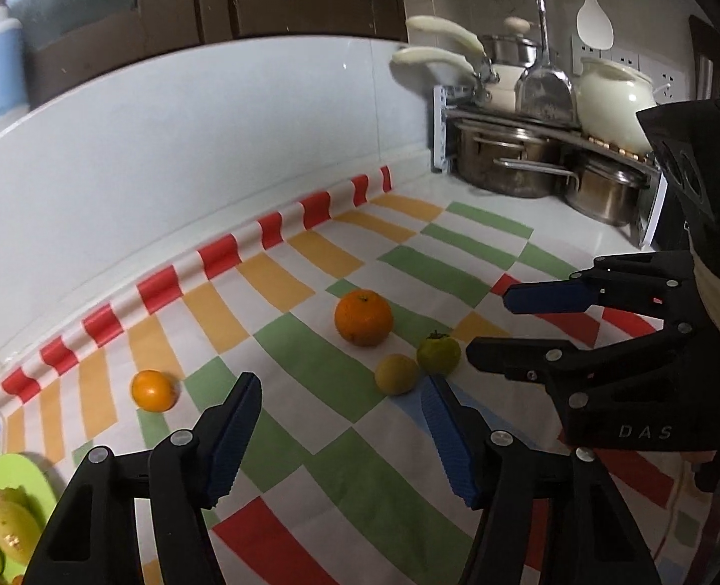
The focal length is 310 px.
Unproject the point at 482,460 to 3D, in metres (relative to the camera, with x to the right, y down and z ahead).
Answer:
(0.033, 0.044, 0.068)

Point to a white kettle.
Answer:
(613, 104)

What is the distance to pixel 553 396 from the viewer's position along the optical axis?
9.0 cm

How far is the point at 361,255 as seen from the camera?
31.8cm

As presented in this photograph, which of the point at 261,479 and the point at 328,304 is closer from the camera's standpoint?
the point at 261,479

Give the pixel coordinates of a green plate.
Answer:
(13, 474)

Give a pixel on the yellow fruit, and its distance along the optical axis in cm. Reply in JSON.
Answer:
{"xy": [395, 373], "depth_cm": 18.0}

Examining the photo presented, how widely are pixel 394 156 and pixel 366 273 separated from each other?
0.268 m

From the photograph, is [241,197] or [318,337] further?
[241,197]

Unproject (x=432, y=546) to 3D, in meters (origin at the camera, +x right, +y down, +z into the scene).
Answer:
(0.039, 0.126, 0.112)

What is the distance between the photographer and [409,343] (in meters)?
0.222

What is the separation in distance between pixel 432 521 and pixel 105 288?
13.20 inches

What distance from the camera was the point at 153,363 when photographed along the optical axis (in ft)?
0.699

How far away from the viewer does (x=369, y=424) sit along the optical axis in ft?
0.568

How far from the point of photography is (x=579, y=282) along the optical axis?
13.4 centimetres

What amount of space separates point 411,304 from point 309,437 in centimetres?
13.7

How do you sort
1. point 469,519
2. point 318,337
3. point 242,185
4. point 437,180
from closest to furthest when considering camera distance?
point 469,519
point 318,337
point 242,185
point 437,180

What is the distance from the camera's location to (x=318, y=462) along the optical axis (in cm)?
15.4

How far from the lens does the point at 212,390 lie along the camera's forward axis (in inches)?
7.65

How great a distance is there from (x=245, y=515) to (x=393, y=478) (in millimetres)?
85
